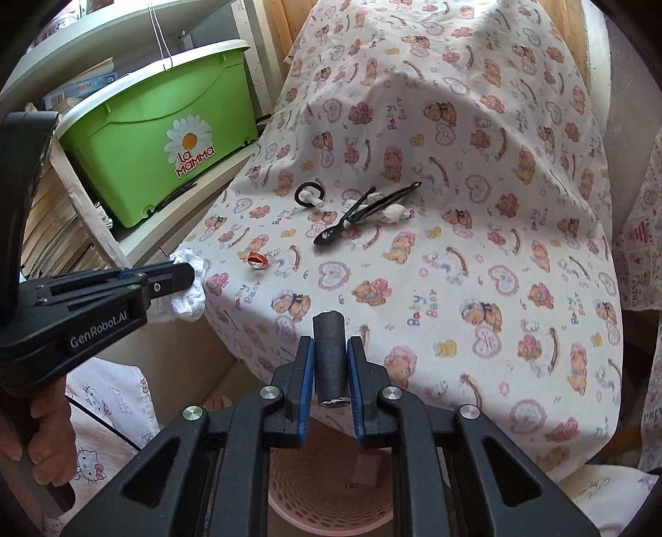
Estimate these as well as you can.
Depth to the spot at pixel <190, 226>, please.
The camera is 42.6 cm from the spot at pixel <190, 226>.
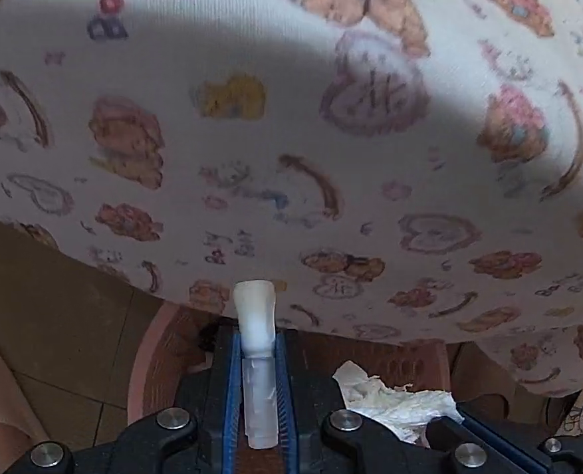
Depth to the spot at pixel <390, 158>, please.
The camera is 10.5 cm from the spot at pixel <390, 158>.
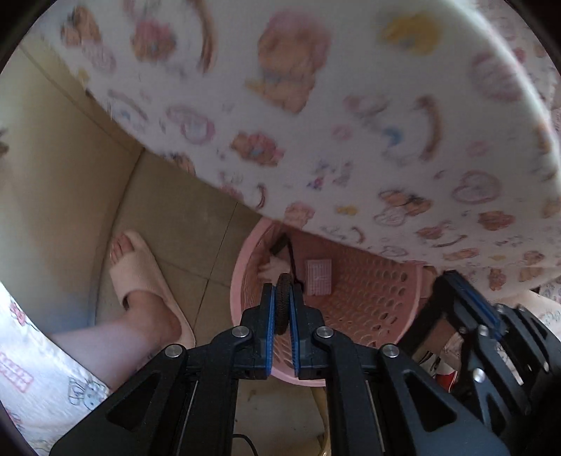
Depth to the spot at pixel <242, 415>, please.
The camera is 39.4 cm from the spot at pixel <242, 415>.
